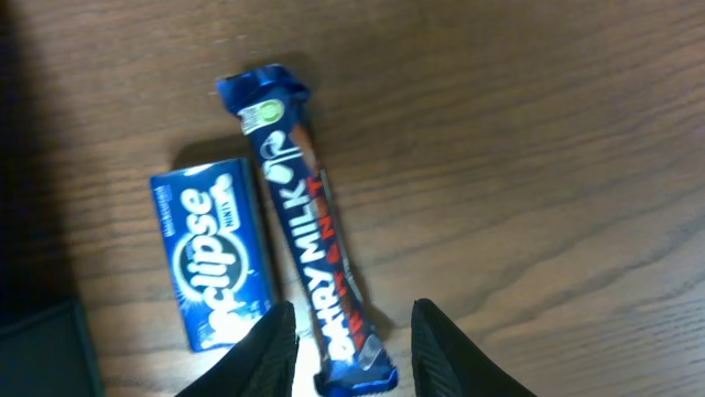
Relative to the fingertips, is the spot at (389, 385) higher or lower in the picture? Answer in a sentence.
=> In the picture, the spot at (389, 385) appears lower than the fingertips.
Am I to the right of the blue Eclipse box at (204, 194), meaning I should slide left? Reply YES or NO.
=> YES
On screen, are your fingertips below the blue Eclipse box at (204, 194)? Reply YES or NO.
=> YES.
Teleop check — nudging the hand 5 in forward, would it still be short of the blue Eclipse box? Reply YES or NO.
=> NO
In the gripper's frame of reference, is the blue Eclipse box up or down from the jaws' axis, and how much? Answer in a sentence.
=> In the tool frame, the up-or-down offset from the tool line to the blue Eclipse box is 0.5 in up.
